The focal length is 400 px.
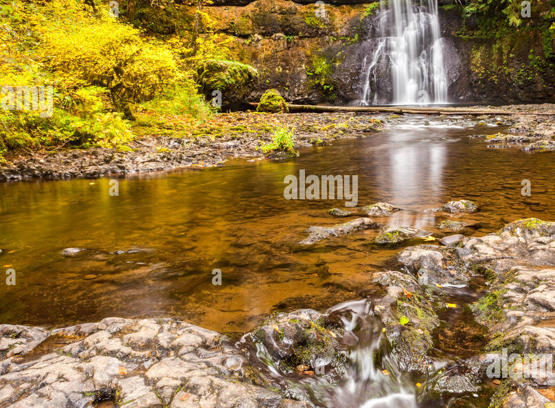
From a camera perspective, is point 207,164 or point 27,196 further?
point 207,164

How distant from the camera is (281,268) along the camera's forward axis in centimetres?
408

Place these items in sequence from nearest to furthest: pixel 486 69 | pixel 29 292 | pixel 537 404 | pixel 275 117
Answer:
pixel 537 404, pixel 29 292, pixel 275 117, pixel 486 69

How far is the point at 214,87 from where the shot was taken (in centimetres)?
1808

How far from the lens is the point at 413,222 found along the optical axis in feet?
17.1

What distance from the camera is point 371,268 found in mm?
3819

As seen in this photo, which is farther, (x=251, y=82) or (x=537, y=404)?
(x=251, y=82)

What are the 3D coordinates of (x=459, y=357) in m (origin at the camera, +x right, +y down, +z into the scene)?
(1.24, 1.04, 2.52)

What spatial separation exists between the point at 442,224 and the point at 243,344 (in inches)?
130

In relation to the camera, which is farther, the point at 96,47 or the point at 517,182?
the point at 96,47

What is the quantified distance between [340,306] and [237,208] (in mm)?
3613

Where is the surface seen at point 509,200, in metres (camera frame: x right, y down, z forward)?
(3.66, -0.06, 5.85)

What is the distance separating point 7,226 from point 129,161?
4.78 metres

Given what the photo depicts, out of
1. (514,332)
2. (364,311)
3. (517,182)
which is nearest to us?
(514,332)

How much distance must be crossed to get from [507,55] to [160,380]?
27.3m

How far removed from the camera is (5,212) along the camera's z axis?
6.72 meters

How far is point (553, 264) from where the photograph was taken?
3.45 m

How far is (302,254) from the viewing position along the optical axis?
14.3 ft

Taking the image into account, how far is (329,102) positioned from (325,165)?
17.6 meters

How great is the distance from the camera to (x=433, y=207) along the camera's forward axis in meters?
5.87

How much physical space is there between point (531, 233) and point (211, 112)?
14.8m

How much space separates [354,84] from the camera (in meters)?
25.7

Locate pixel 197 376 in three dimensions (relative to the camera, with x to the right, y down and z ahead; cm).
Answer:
(-46, 102, 235)
